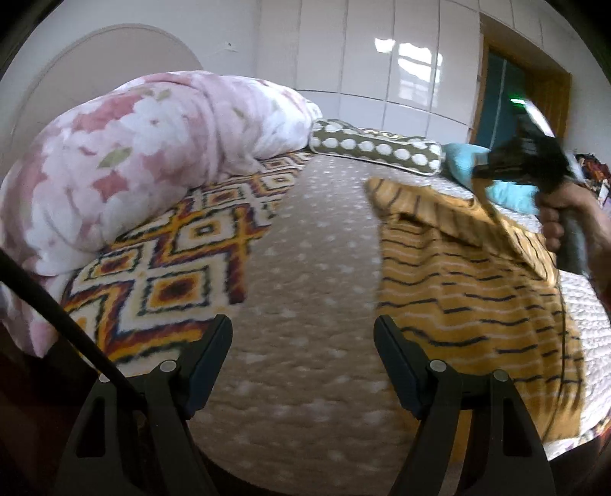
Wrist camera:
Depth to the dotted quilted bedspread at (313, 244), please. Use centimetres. 29.6
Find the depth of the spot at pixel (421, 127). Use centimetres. 176.5
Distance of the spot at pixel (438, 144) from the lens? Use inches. 20.9
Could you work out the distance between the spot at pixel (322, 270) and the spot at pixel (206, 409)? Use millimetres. 183
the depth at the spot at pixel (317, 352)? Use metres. 0.172
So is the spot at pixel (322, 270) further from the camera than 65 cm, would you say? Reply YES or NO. NO
